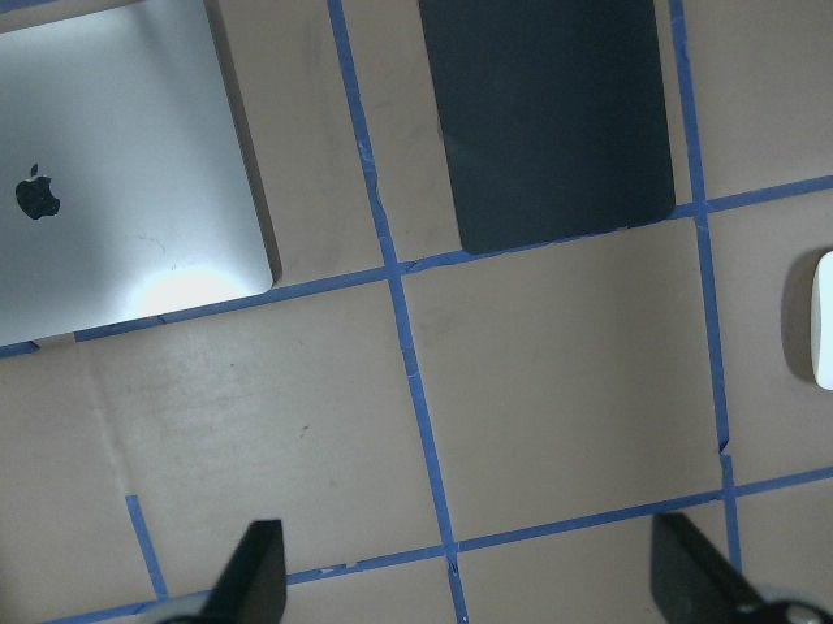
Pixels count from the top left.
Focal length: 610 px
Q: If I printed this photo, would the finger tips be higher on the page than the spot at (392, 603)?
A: yes
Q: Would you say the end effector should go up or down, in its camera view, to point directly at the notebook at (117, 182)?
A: up
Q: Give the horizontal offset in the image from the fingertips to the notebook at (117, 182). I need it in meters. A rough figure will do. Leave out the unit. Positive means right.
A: -0.23
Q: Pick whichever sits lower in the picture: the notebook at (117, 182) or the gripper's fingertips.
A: the gripper's fingertips
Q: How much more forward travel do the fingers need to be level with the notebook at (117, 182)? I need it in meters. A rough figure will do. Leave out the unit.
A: 0.29
